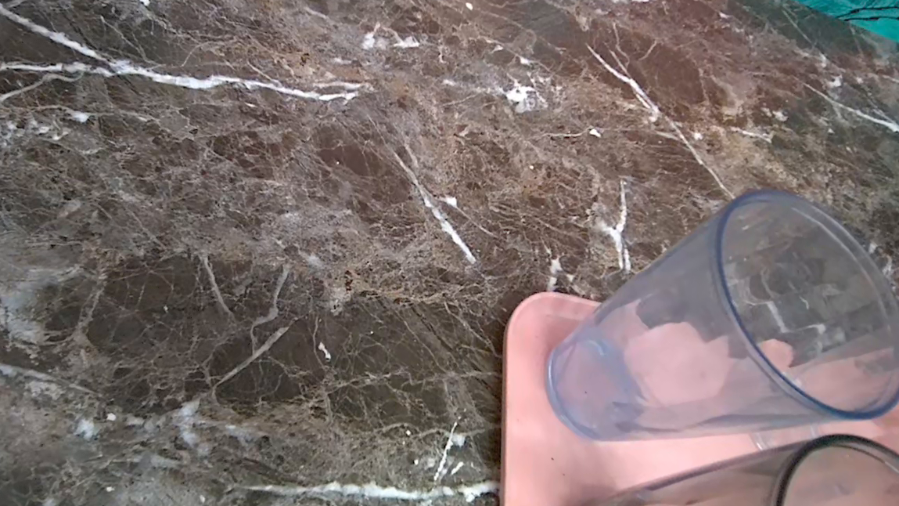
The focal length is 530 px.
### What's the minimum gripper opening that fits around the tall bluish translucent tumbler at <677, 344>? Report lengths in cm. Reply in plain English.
Somewhere near 7.7 centimetres.

